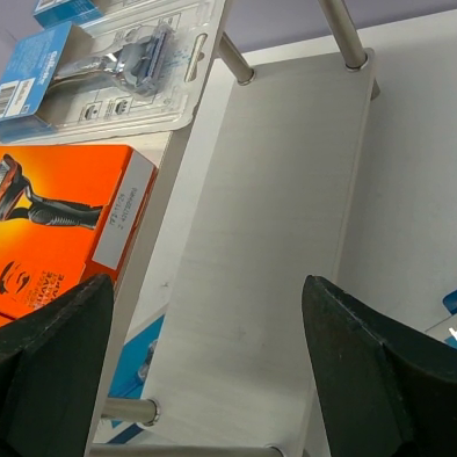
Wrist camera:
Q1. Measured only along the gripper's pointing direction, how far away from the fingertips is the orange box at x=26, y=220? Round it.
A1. 0.08 metres

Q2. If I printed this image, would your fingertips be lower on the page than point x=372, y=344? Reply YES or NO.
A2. NO

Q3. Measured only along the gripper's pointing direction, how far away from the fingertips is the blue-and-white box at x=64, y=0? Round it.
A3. 0.28 metres

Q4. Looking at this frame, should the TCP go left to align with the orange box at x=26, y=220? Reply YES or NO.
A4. YES

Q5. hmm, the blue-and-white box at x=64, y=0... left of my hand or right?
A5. left

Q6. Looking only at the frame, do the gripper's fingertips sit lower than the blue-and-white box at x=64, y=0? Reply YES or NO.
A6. YES

